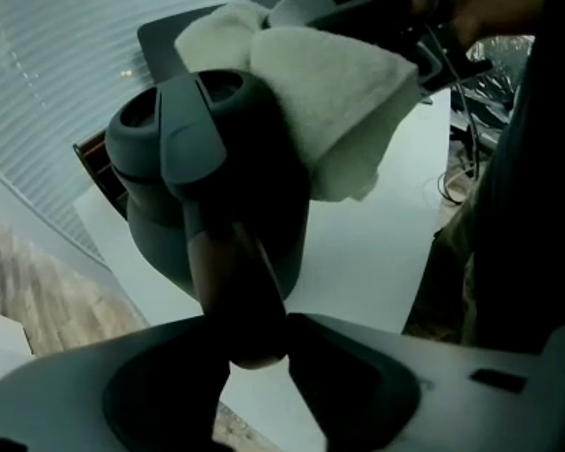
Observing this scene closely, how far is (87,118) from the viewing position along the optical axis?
0.316 meters

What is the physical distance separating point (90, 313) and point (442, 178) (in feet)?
5.469

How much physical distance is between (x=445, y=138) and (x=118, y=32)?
2.487 ft

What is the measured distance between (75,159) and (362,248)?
0.584 metres

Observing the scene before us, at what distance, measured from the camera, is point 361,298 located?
25.4cm

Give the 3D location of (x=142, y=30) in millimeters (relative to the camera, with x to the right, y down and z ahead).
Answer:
(-267, -383, 273)

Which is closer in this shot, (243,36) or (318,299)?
(243,36)

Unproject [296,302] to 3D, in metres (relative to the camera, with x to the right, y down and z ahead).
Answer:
(0.018, 0.092, 0.254)

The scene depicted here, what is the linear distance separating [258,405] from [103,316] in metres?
1.283

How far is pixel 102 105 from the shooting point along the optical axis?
32.8cm

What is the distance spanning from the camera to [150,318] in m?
0.238

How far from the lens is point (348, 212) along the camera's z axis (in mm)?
322

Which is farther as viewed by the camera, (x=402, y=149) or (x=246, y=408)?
(x=402, y=149)

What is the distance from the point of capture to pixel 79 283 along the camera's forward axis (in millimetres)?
1051

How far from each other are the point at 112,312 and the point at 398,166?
1437 mm

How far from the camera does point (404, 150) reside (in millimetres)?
398

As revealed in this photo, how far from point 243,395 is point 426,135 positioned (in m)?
0.583

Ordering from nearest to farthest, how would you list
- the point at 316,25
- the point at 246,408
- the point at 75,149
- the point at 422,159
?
the point at 316,25 < the point at 246,408 < the point at 75,149 < the point at 422,159

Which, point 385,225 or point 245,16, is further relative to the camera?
point 385,225

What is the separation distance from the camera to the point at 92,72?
0.273m

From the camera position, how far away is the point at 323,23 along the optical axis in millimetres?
89

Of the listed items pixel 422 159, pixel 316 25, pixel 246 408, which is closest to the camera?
pixel 316 25

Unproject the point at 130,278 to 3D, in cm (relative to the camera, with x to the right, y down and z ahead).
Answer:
(-21.6, 8.0, 26.6)
